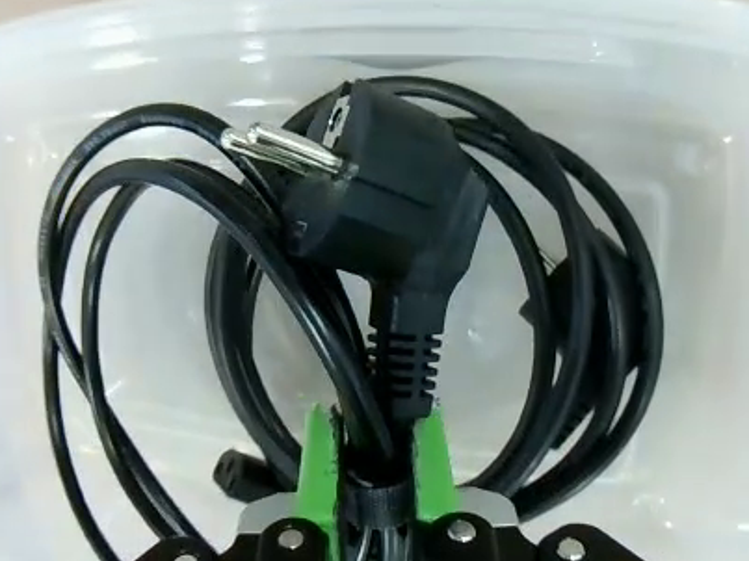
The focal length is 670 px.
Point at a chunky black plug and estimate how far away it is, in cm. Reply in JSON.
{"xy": [391, 218], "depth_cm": 12.2}
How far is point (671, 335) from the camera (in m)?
0.234
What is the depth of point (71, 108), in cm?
25.0
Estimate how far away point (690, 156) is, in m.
0.214
